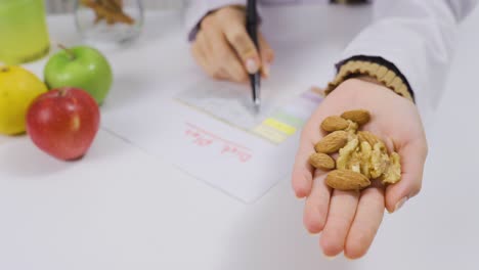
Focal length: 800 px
Q: Would a 6 centimeters slot accommodate the red apple at (63, 123) widthwise?
(A) Yes
(B) No
A: B
Q: From end to end, how long is the green apple at (80, 72)?
(A) 8 centimeters
(B) 12 centimeters
(C) 4 centimeters
(D) 5 centimeters
A: A
Q: The white paper document at (219, 133) is how far from the camera?
(A) 43 centimeters
(B) 92 centimeters
(C) 197 centimeters
A: B
